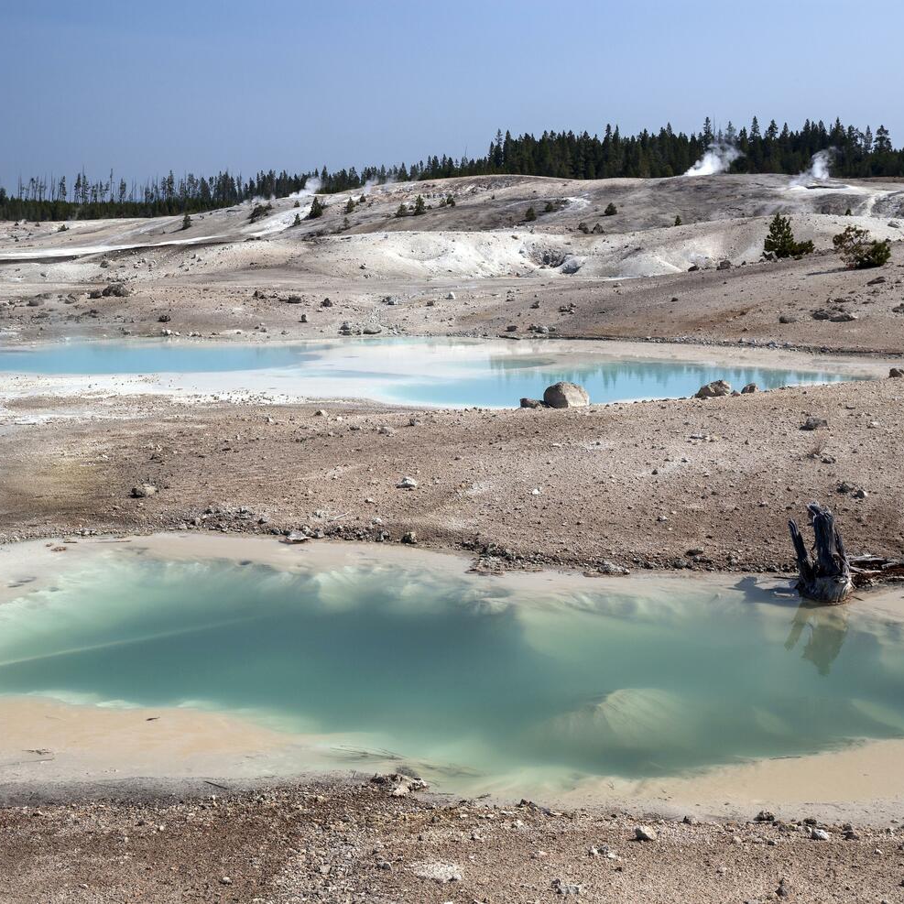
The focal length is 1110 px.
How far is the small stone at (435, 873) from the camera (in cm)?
485.9
